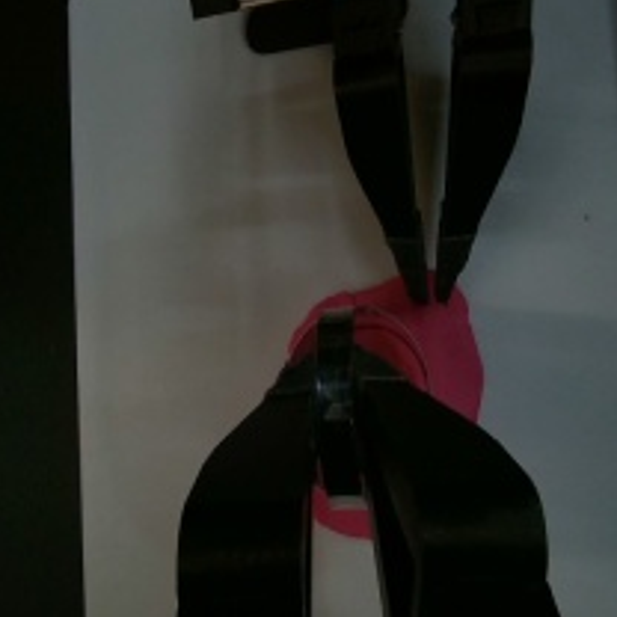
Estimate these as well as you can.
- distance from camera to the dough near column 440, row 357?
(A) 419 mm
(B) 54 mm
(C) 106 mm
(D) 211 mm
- D
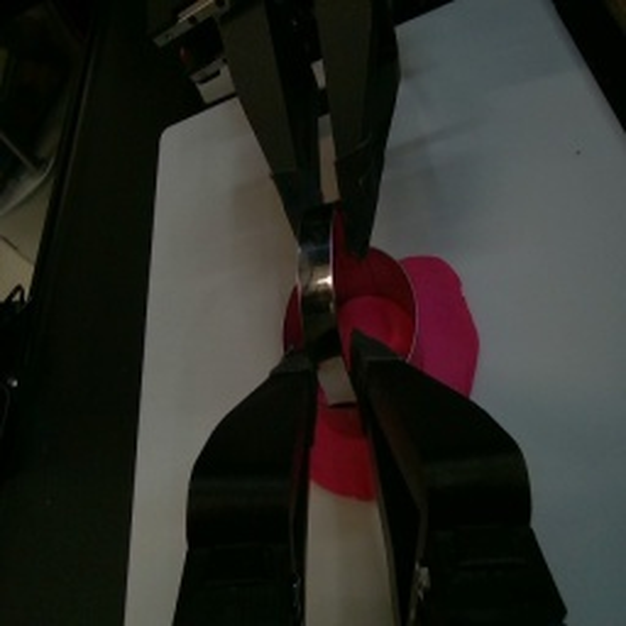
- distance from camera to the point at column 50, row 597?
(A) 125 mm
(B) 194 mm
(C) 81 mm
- B
